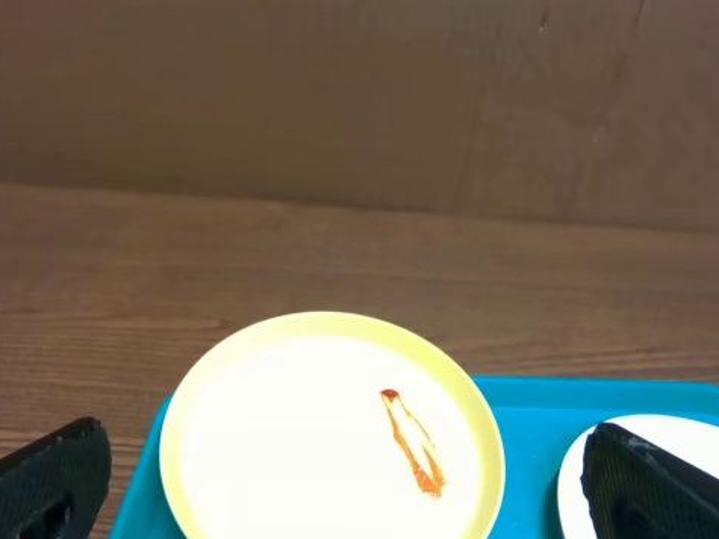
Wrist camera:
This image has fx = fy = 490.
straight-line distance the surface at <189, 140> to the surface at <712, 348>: 581 mm
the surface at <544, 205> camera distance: 628 mm
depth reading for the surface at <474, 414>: 297 mm
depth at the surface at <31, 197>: 564 mm
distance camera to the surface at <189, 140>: 593 mm
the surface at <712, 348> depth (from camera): 424 mm
